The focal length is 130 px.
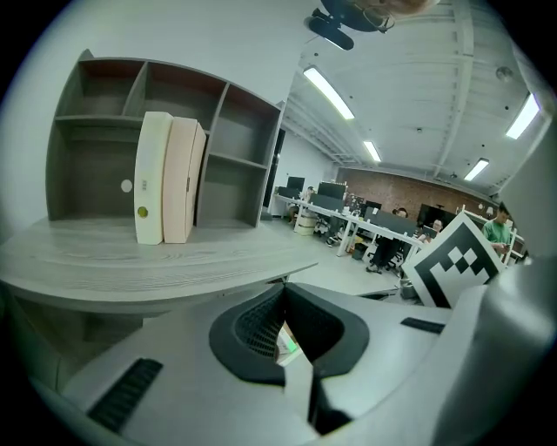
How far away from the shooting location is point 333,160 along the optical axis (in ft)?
14.822

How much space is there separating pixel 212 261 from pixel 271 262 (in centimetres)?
14.5

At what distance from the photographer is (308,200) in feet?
9.264

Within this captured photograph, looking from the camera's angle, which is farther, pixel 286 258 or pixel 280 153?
pixel 280 153

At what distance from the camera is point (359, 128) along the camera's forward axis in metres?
2.426

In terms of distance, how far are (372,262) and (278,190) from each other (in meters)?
2.755

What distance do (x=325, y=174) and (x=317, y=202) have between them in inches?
96.41

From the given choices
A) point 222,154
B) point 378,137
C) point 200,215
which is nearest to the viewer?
point 222,154

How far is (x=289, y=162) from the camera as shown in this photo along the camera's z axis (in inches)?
141.46

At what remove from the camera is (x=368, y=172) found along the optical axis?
3.988 meters

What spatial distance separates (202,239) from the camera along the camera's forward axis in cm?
35.9

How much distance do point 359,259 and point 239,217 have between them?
2463mm

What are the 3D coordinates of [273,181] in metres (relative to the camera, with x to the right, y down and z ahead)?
(-0.158, -1.078, 3.522)

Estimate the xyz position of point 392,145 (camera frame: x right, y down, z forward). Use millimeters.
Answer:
(2878, -1936, 2455)

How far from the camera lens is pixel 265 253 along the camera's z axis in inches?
14.47

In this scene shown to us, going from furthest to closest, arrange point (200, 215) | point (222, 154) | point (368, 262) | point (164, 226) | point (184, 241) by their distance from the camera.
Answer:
point (368, 262) → point (200, 215) → point (222, 154) → point (184, 241) → point (164, 226)

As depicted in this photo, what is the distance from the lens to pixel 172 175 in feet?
0.837

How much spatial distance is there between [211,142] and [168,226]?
0.307 m

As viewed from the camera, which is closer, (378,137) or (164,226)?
(164,226)

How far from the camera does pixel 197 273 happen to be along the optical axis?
8.64 inches

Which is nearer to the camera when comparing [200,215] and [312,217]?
[200,215]

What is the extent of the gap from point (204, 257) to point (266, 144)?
539 millimetres

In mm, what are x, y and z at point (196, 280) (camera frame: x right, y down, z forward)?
(-151, 108, 203)
